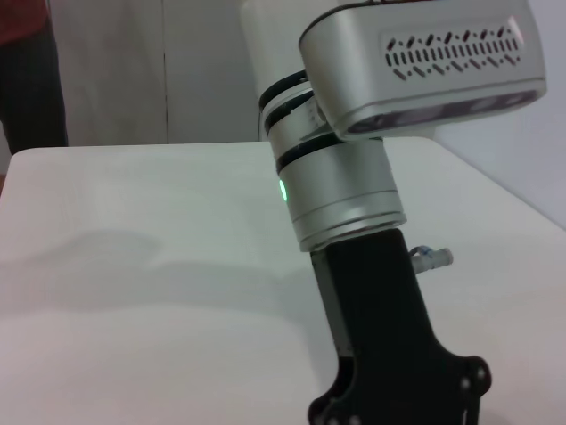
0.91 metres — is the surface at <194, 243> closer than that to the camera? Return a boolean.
true
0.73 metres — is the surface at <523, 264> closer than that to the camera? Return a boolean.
true
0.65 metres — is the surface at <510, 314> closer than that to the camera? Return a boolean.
true
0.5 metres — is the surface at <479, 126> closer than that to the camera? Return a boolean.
false
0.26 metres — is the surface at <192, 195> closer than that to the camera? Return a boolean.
false
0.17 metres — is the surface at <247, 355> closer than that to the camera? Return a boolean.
false
